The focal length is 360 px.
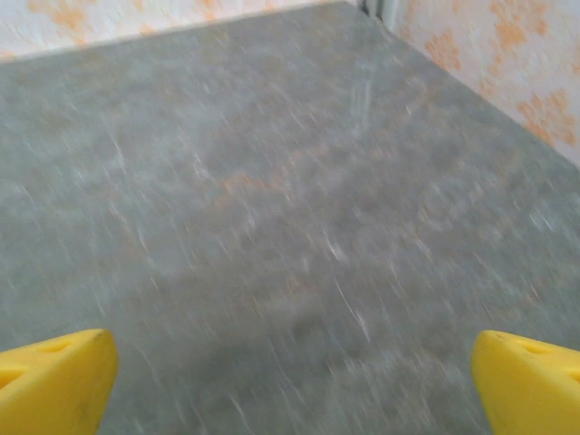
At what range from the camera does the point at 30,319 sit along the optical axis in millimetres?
166

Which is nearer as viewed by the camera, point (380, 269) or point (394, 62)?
point (380, 269)

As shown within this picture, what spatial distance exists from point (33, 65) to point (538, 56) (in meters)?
0.457

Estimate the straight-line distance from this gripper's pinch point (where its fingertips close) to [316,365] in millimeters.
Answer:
62

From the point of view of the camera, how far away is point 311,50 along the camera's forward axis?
339mm

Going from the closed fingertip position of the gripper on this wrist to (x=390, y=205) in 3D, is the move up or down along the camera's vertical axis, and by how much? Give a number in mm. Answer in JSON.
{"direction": "up", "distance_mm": 41}

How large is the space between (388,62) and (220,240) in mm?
232

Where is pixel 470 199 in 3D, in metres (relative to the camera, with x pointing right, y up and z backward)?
(0.103, 0.009, -0.205)

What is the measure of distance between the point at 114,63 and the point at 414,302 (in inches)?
13.43

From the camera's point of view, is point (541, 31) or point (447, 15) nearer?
point (541, 31)

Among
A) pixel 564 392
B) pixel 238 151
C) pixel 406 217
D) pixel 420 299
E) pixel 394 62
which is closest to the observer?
pixel 564 392

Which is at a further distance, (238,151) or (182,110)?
(182,110)

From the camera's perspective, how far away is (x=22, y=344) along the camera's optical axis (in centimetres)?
15.8

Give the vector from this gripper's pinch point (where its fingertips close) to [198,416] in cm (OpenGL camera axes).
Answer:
(-3.7, -4.3, -4.3)

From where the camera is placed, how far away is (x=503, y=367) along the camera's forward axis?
0.081 m

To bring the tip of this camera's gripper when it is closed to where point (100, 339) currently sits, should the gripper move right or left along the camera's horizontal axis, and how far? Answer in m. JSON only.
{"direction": "left", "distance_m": 0.048}

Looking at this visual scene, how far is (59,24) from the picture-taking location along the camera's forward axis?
0.359m

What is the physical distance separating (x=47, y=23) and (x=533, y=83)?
462mm

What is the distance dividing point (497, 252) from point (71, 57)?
1.343 feet

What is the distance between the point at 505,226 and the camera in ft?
0.628

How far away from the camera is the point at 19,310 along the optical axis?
0.169 m

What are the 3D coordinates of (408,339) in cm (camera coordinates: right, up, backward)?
(5.0, -5.4, -15.3)

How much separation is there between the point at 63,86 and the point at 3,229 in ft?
0.552

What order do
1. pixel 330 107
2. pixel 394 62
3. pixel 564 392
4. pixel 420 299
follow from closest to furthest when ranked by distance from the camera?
pixel 564 392
pixel 420 299
pixel 330 107
pixel 394 62

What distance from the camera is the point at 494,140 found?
0.240m

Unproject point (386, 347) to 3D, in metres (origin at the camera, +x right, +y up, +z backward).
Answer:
(0.040, -0.057, -0.151)

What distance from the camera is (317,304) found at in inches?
6.53
